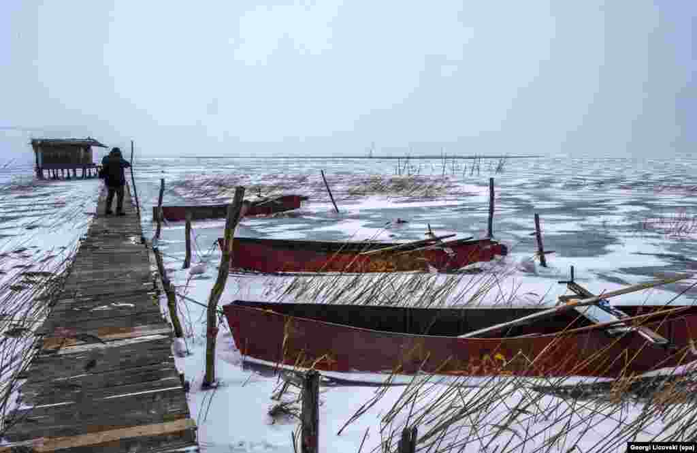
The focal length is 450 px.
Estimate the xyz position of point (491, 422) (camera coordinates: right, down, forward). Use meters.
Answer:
(1.20, 1.64, 3.79)

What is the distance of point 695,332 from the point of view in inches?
193

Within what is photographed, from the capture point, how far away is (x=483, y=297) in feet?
22.9

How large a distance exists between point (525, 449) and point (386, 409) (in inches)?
46.4

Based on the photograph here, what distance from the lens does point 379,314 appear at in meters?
5.59

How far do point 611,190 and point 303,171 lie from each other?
28.4 m

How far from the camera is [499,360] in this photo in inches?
182

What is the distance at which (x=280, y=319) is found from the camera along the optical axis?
477cm

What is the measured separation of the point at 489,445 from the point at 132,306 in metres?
4.32

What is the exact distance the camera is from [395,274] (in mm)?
7520

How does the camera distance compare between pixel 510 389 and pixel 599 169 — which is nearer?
pixel 510 389

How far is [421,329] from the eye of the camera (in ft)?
18.3

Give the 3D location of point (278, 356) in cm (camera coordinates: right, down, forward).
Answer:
(-77, 142, 497)

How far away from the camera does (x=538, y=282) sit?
8.01 metres

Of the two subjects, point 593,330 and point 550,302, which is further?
point 550,302

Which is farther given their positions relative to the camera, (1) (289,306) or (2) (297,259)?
(2) (297,259)

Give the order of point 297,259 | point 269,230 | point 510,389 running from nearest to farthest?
point 510,389 → point 297,259 → point 269,230

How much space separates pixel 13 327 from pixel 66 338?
65.2 inches

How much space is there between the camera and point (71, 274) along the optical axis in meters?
7.01

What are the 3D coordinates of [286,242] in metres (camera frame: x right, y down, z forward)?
(-1.23, 0.31, 9.09)

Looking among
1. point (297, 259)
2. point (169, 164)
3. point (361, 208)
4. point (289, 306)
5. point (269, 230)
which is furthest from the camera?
point (169, 164)

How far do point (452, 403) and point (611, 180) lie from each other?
108ft

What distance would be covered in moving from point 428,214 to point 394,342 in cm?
1211
